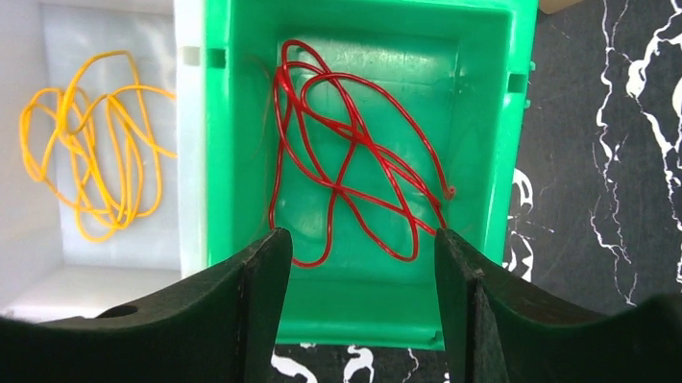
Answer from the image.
**The white bin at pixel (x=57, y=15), left or right of the fingertips, and how much in inches?**
6.2 left

**What is the depth gap between the gripper fingertips and the white bin, along the approach direction only in inches? Just the number.**
4.9

